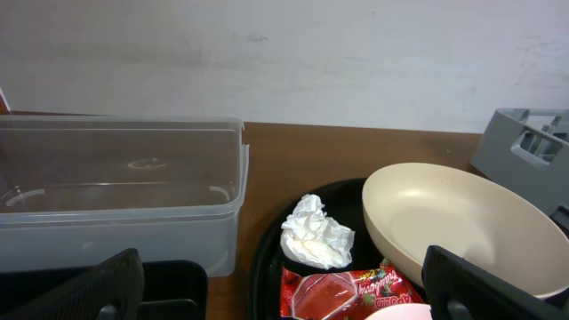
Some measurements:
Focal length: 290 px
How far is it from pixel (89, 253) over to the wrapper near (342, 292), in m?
0.211m

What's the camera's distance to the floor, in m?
Can't see any floor

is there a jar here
No

